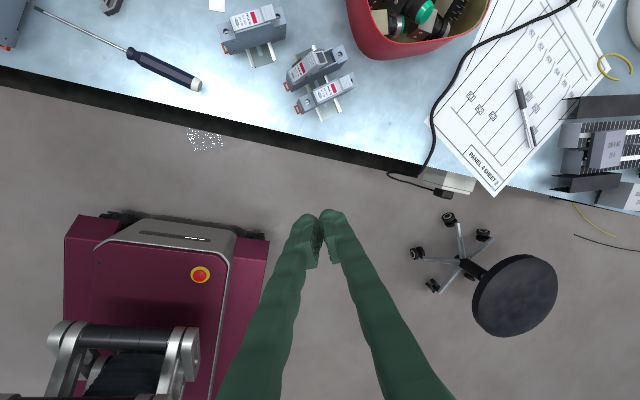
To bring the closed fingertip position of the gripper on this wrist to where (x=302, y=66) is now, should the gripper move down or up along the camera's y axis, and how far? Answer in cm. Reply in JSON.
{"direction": "up", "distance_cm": 17.4}

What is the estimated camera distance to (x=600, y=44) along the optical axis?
40.8 cm

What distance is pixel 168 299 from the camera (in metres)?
0.635

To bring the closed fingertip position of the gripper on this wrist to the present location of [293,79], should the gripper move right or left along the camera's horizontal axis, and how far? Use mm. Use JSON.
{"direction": "left", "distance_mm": 33}

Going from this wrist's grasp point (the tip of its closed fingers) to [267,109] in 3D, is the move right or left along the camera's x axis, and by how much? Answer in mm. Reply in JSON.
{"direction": "left", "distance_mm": 77}

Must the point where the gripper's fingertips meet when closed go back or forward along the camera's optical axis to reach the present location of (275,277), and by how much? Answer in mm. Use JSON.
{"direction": "back", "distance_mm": 63}

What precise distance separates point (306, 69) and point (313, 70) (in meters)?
0.011

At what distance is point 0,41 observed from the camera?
0.878ft

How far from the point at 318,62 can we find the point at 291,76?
0.138 ft

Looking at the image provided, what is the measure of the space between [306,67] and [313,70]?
0.012 meters

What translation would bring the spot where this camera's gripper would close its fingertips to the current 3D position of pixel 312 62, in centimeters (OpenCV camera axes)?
(-0.9, -17.1, 8.8)

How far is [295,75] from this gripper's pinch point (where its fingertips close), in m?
0.207

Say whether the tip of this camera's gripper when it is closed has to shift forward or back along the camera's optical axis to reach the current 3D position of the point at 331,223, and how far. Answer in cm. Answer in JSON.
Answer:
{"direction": "back", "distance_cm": 1.9}

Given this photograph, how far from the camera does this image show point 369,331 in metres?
0.072

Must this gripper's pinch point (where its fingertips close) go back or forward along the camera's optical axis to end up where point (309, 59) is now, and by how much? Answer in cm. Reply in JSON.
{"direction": "forward", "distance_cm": 8.8}

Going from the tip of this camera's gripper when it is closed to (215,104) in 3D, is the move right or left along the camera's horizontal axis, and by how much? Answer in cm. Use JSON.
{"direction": "left", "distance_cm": 14.6}

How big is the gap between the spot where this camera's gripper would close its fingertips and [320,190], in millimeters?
737

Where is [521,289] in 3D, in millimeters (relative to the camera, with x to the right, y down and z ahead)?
(614, 273, 727)

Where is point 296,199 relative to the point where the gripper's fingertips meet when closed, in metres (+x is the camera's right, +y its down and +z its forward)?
(-0.089, -0.023, 0.728)

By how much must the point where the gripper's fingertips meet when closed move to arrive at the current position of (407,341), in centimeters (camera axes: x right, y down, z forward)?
(2.3, 1.7, -10.9)
